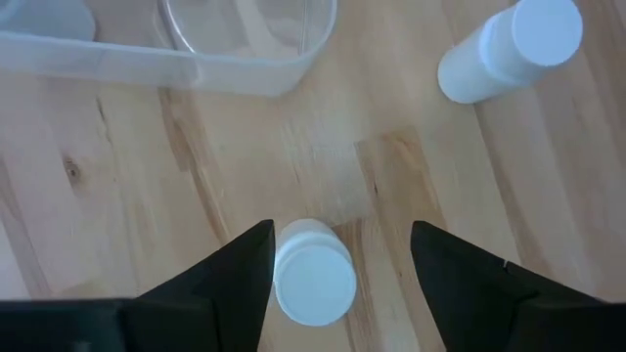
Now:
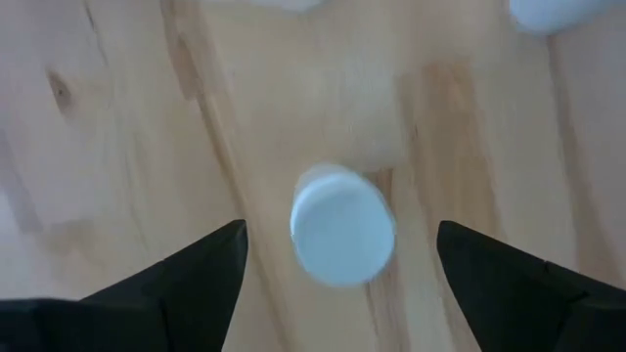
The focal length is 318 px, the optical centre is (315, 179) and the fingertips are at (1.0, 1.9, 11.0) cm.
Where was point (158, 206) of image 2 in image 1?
[157, 266]
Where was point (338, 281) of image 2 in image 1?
[316, 323]
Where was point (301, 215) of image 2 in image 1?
[283, 266]
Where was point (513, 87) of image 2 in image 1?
[452, 147]
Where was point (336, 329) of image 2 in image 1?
out of view
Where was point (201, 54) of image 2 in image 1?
[193, 134]
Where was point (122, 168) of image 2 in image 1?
[125, 234]
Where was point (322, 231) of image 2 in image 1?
[300, 278]
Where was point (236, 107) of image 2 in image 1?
[224, 175]
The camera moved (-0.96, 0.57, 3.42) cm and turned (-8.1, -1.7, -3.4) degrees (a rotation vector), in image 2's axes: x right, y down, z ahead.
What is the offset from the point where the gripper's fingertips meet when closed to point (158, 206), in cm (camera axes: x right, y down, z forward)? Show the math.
Match in image 1: (157, 266)
Lens distortion: small, but there's too little parallax to triangulate reliably
Depth by eye ≈ 19.7 cm
Right of the camera = (x − centre x) × depth ÷ focal length = (158 − 315) × 19.7 ÷ 318 = -9.7 cm
Down from the camera = (y − centre y) × depth ÷ focal length = (206 − 179) × 19.7 ÷ 318 = 1.7 cm
From the fingertips = (right, down, depth) − fingertips = (-9.7, 1.7, 19.7) − (1.0, 1.9, 11.0) = (-10.7, -0.2, 8.7) cm
Is that point where the fingertips would close? no
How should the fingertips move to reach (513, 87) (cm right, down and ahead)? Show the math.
Match in image 1: (452, 147)
Lens distortion: small
Corrected for the turn = (452, 147) rotated by (8.1, 1.7, 3.4) degrees = (470, 109)
Shift in x = 470 − 513 = -43 px
Pixels from centre = 470 − 315 = 155 px
Depth = (focal length × move right − pixels from centre × move ahead) ÷ shift = (318 × (-0.96) − 155 × 3.42) ÷ (-43) = (-305.28 − 530.1) ÷ (-43) = -835.38 ÷ (-43) = 19.4 cm
Right of the camera = (x − centre x) × depth ÷ focal length = (513 − 315) × 19.4 ÷ 318 = 12.1 cm
Down from the camera = (y − centre y) × depth ÷ focal length = (87 − 179) × 19.4 ÷ 318 = -5.6 cm
From the fingertips = (right, down, depth) − fingertips = (12.1, -5.6, 19.4) − (1.0, 1.9, 11.0) = (11.1, -7.5, 8.4) cm
Is that point where the fingertips would close? no
